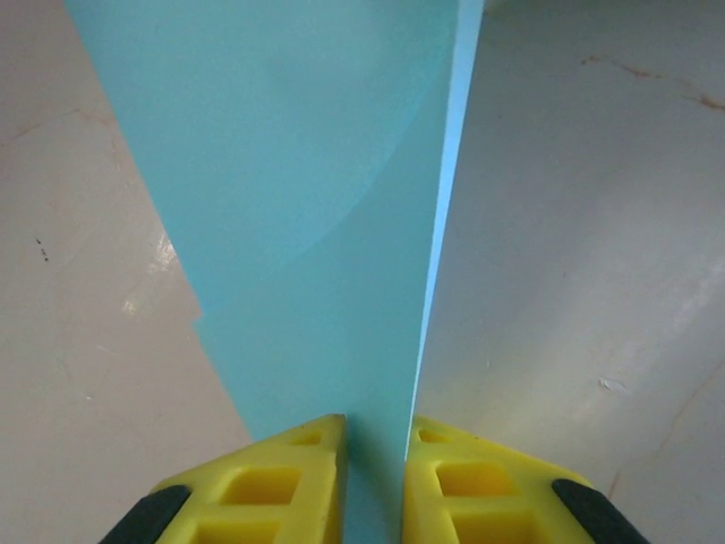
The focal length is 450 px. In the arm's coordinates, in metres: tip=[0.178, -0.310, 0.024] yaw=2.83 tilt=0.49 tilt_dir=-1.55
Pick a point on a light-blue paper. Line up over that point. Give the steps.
Light-blue paper: pixel (290, 127)
Going straight down, the gripper lands at: (370, 437)
Offset right in the image ≈ -0.019 m
Offset up in the image ≈ 0.069 m
Image right, in the arm's axes = (cos(yaw), sin(yaw)) = (cos(2.83), sin(2.83)) = (-0.952, 0.307)
Image up, in the arm's axes = (-sin(yaw), cos(yaw)) = (-0.307, -0.952)
Move = offset right × image right + offset up × image up = -0.019 × (-0.952, 0.307) + 0.069 × (-0.307, -0.952) = (-0.003, -0.072) m
Target = tip + move = (0.178, -0.310) + (-0.003, -0.072) = (0.175, -0.382) m
Length of the move = √((-0.003)² + (-0.072)²) = 0.072 m
Lined up before the move (within 0.02 m)? 0.072 ≥ 0.02, so no
